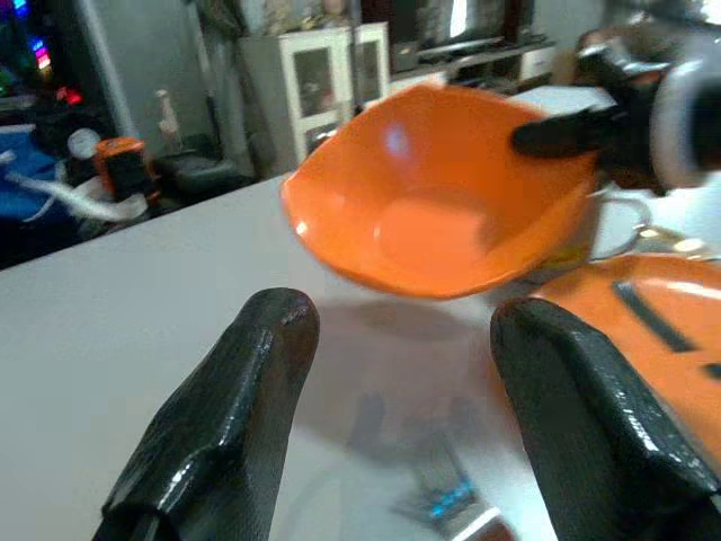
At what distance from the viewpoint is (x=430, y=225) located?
344mm

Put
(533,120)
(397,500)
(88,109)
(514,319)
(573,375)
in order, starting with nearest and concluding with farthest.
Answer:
(573,375) → (514,319) → (397,500) → (533,120) → (88,109)

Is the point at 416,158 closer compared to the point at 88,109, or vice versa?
the point at 416,158

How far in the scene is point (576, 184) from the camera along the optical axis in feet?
0.943

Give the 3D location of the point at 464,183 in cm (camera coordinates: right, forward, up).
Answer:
(7.7, 36.0, 6.9)

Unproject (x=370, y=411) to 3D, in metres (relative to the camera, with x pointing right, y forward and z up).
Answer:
(0.002, 0.279, -0.086)

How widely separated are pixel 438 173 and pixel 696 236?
26.0 centimetres

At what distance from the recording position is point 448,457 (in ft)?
0.811

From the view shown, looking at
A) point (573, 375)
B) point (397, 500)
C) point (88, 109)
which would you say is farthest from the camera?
point (88, 109)

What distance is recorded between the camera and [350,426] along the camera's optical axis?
270mm

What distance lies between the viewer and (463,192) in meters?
0.359

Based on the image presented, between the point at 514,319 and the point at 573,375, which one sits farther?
the point at 514,319

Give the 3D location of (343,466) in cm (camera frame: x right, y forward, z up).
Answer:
(-1.3, 24.7, -10.5)

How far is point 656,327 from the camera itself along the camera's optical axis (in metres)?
0.323

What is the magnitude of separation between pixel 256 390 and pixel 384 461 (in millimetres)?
202

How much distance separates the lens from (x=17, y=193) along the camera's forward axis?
590 mm

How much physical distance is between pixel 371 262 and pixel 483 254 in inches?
3.03

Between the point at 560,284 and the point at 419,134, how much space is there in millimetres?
163

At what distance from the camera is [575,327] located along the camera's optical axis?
0.077m

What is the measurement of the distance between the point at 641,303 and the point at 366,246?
0.212 metres

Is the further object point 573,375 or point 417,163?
point 417,163

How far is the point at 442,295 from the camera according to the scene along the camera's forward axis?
0.242 meters

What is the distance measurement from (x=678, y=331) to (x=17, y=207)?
726 millimetres
